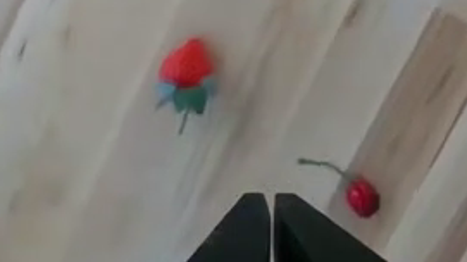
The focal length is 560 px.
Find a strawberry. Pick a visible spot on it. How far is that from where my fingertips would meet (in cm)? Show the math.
Where the fingertips would meet: at (280, 223), depth ~ 11.0 cm
Strawberry: at (186, 83), depth ~ 30.6 cm
Ahead = object depth - fingertip depth = 30.6 - 11.0 = 19.6 cm
Right of the fingertips ~ -3.3 cm
Down from the fingertips ~ -4.2 cm
Distance = sqrt(ahead**2 + right**2 + down**2) = sqrt(19.6**2 + (-3.3)**2 + (-4.2)**2) = 20.3 cm
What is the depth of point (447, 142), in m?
0.326
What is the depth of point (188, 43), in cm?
31.7
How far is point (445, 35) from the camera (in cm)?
31.7
